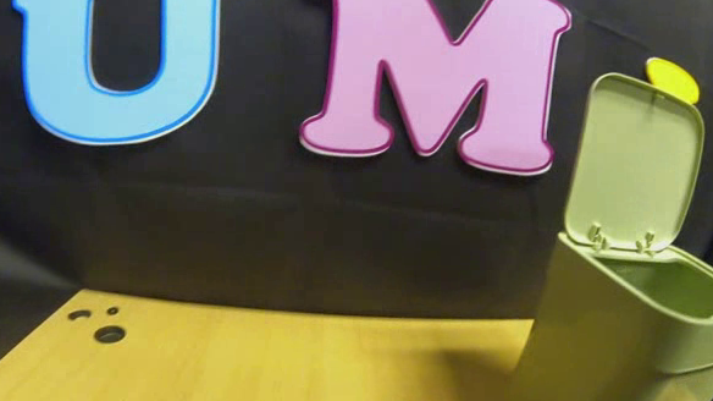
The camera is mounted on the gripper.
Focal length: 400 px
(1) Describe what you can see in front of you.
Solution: A wooden table with an open green bin at its right side stands before a black backdrop, with large blue and pink letters on it.
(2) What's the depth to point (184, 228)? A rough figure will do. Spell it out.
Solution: fifty-one centimetres
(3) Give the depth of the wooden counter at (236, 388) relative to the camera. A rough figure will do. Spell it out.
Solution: forty-two centimetres
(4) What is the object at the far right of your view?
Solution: A green bin with its lid open
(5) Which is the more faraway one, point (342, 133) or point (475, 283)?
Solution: point (475, 283)
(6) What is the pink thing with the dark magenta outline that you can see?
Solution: It is a large decorative letter M.
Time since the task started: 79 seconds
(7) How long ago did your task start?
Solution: Your task started 79 seconds ago.
